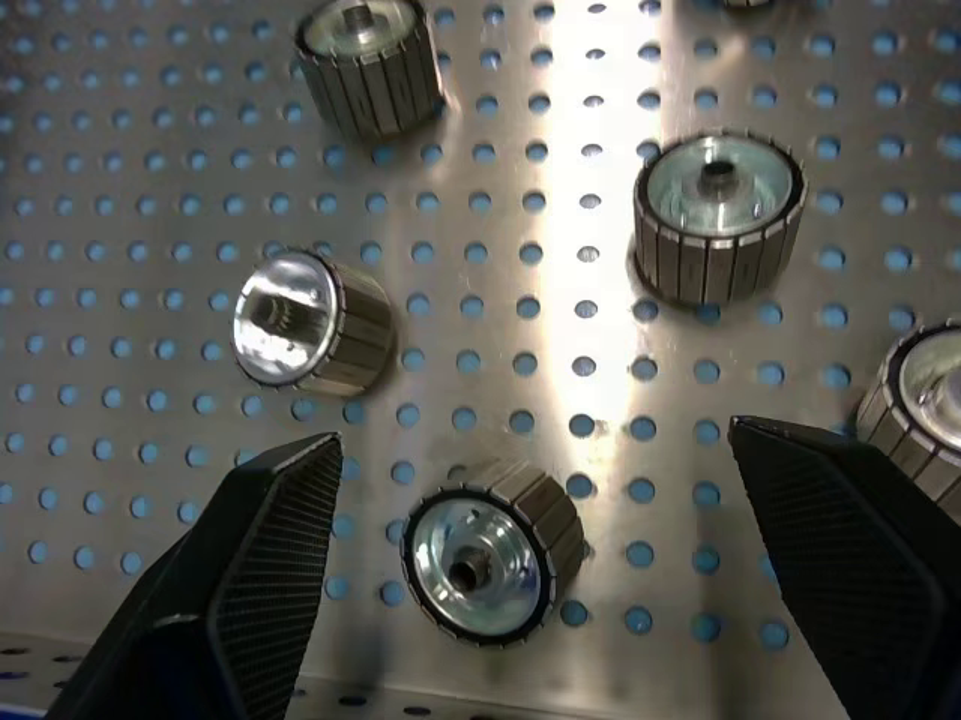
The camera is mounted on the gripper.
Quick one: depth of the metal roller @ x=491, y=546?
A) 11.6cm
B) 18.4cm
A
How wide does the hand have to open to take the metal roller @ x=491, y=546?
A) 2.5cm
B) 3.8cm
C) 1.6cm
B
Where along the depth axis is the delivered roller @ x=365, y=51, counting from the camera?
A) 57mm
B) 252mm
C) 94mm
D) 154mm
D
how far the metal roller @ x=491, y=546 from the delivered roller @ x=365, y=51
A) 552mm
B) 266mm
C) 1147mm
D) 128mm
D
